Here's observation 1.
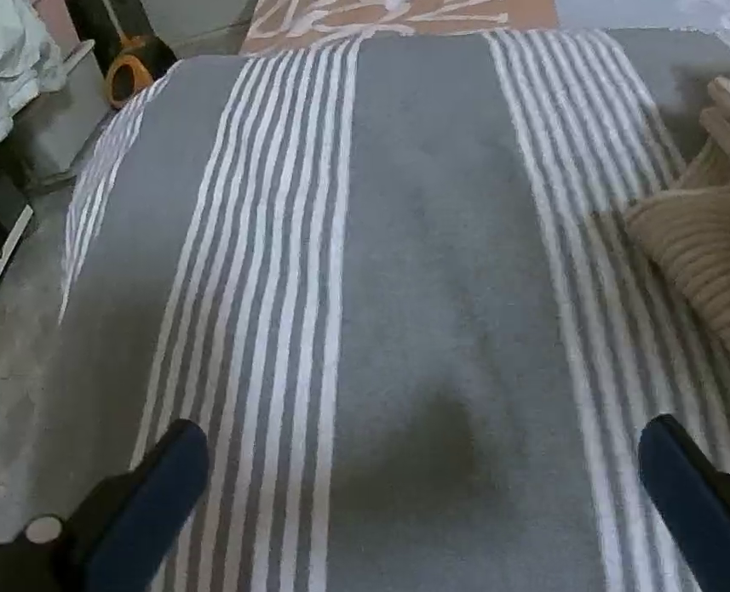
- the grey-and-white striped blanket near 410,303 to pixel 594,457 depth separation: 51mm.
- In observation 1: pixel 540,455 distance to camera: 162mm.
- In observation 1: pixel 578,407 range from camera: 168mm.
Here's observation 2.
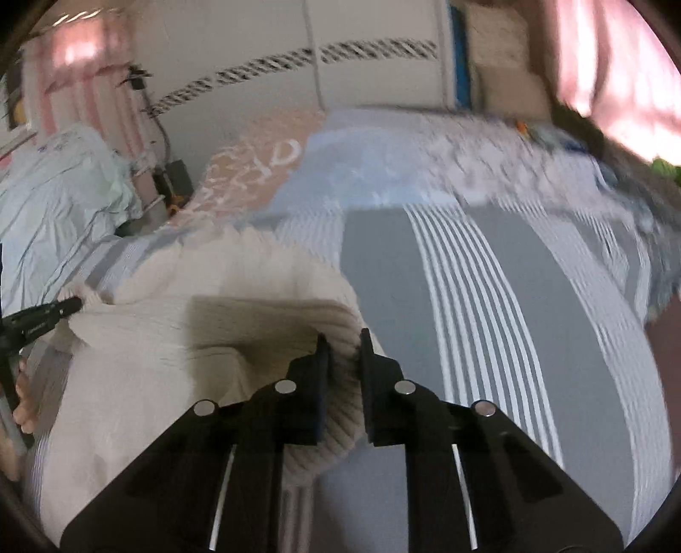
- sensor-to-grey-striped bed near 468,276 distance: 241mm.
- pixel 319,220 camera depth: 354mm.
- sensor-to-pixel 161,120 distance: 1905mm.
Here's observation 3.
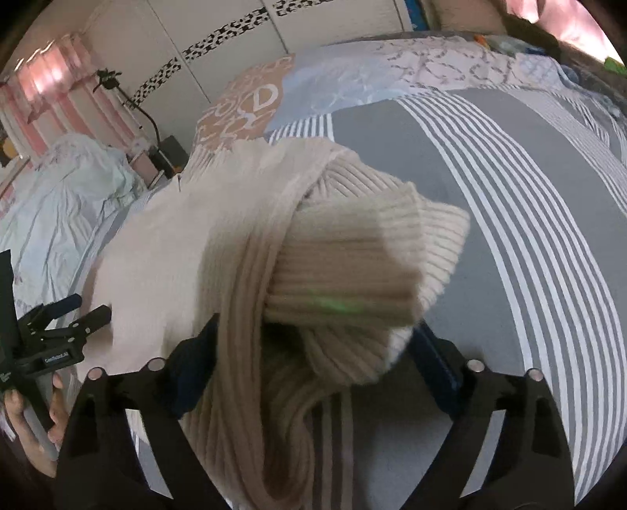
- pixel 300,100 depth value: 774mm.
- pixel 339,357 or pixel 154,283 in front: Pixel 339,357.
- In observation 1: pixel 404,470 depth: 170mm.
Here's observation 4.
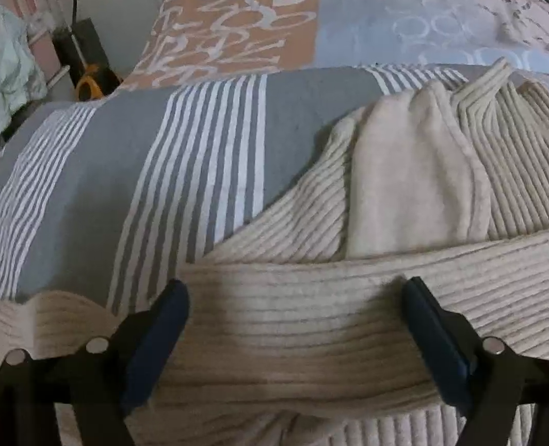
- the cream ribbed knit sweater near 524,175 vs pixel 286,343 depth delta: 32mm.
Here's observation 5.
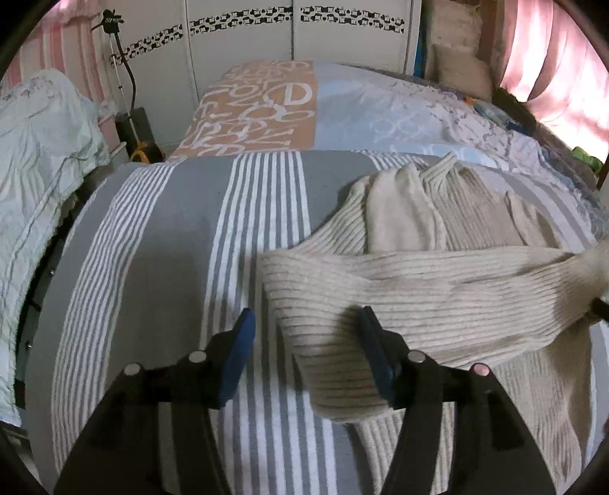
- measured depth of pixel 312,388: 105mm.
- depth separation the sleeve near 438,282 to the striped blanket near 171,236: 55mm.
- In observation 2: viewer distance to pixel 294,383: 77mm.
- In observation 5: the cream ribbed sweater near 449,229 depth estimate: 198mm.
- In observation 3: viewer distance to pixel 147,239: 225mm.
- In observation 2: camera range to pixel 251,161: 1086mm.
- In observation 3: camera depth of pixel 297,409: 91mm.
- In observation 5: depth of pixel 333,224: 202mm.
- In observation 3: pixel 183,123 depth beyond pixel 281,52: 522mm.
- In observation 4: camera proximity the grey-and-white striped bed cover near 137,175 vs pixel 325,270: Pixel 325,270.
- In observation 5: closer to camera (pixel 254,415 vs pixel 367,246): Pixel 254,415.
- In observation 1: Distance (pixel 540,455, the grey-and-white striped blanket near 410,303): 79mm.
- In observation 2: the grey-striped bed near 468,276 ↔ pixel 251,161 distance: 1125mm.
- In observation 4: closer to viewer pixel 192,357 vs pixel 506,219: Pixel 192,357.
